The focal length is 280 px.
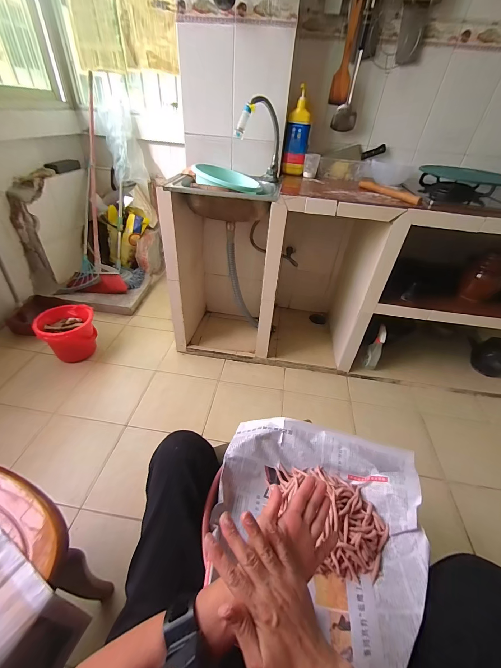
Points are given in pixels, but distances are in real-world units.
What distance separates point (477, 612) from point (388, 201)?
1.026m

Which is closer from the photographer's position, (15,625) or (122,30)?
(15,625)

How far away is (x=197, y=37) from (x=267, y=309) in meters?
0.974

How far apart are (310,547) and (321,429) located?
0.292m

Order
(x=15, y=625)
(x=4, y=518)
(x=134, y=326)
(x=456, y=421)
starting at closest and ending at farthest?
(x=15, y=625), (x=4, y=518), (x=456, y=421), (x=134, y=326)

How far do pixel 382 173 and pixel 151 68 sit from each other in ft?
4.789

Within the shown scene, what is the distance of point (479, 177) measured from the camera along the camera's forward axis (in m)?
1.054

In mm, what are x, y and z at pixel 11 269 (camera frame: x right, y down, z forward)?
(-1270, -341, 1490)

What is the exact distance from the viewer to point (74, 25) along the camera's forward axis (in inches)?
60.95

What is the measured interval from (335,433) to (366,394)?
2.559 feet

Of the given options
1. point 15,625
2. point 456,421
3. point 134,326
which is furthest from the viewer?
point 134,326

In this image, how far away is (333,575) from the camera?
44.7 centimetres

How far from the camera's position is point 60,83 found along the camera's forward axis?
1653 mm

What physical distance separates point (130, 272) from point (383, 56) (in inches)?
65.98

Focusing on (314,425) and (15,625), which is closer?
(15,625)

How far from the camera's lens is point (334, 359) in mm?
1441

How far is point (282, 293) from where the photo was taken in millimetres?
1777

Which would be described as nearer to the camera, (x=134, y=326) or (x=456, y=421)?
(x=456, y=421)

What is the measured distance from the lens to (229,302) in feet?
5.688

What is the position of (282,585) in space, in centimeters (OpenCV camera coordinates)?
(3.4, 27.1, 29.1)

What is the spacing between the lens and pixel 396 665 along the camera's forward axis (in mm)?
337

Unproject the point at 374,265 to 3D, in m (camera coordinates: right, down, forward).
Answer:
(0.468, -0.256, 1.065)

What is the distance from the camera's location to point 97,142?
1.775 metres
